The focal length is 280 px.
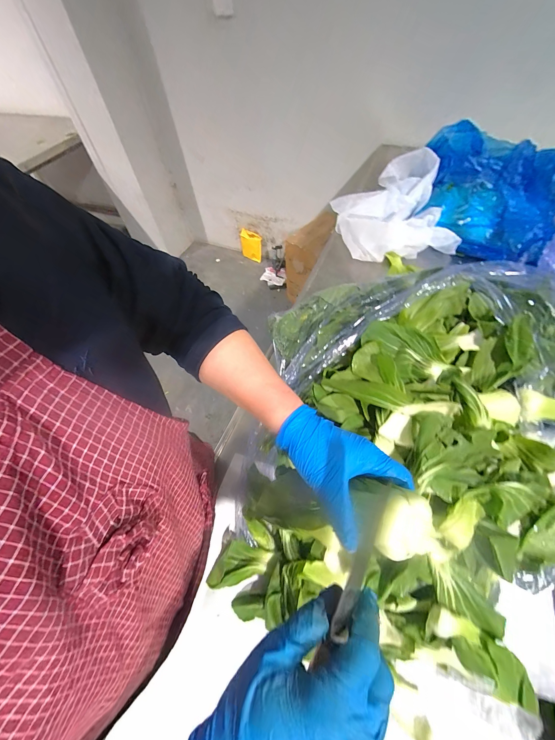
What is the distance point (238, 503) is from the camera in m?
0.520

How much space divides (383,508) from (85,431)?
0.771ft

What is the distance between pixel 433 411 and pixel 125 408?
0.391 meters

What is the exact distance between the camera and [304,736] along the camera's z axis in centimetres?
16.4

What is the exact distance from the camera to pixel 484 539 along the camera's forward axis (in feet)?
1.174

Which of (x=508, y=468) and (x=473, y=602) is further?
(x=508, y=468)

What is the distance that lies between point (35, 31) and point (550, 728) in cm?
261.9

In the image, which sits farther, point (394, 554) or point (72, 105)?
point (72, 105)

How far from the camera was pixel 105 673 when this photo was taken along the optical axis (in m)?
0.194

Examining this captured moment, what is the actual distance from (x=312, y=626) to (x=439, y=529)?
0.793ft

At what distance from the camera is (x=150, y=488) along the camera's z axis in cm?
22.0

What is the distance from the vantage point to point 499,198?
0.805m

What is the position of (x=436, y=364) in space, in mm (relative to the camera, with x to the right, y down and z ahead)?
(263, -11, 470)

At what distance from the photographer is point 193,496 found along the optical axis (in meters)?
0.300

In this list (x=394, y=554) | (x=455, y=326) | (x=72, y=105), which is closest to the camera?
(x=394, y=554)

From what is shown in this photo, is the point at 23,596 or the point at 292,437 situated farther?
the point at 292,437

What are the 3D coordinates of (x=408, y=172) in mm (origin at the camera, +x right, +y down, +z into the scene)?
(445, -674, 958)

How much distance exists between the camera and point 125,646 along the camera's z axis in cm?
21.3

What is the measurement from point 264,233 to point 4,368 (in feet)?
6.762

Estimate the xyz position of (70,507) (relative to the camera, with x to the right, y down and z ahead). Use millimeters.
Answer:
(-118, 78, 159)

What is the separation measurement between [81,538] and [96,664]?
9.4 cm

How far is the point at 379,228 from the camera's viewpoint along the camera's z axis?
2.653 ft

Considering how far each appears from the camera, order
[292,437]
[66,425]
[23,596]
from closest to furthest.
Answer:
[23,596], [66,425], [292,437]
